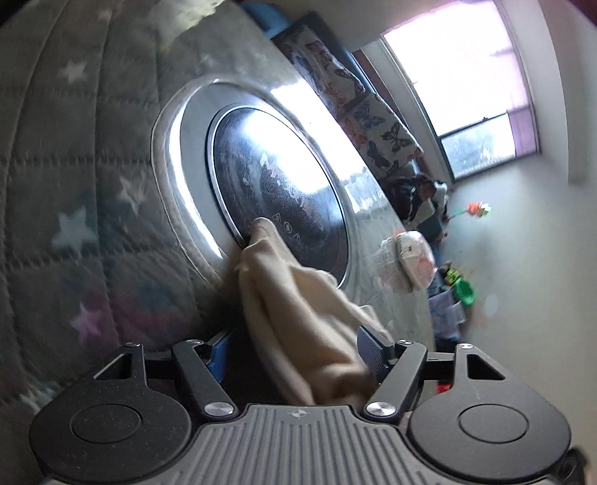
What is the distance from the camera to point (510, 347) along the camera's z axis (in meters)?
1.703

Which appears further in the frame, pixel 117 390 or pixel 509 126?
pixel 509 126

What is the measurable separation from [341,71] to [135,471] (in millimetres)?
1883

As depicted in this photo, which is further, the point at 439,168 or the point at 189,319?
the point at 439,168

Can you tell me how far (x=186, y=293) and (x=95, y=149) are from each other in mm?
105

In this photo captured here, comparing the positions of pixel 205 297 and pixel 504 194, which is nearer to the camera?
pixel 205 297

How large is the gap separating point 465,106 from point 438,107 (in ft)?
1.070

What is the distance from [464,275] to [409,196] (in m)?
1.125

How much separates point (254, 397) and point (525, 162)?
12.313 ft

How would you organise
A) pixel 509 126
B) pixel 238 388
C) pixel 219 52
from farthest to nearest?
pixel 509 126, pixel 219 52, pixel 238 388

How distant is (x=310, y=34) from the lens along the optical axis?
1.257 meters

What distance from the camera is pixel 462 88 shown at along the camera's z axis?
6.739 ft

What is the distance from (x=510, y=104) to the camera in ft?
6.555

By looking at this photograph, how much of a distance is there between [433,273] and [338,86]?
1.441m

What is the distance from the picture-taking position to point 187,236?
16.6cm

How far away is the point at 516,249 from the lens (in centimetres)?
206.3

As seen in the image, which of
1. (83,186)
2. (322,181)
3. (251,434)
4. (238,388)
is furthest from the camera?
(322,181)

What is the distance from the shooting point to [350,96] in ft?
5.107

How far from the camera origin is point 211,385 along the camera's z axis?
71mm

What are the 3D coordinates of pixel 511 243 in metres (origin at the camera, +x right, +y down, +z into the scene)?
(2.063, -0.192, 2.132)

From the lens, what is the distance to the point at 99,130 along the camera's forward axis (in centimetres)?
12.4

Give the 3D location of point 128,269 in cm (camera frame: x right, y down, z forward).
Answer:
(-9.0, 0.3, 12.6)

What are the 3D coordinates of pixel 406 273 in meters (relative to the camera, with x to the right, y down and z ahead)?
(0.245, 0.025, 0.606)
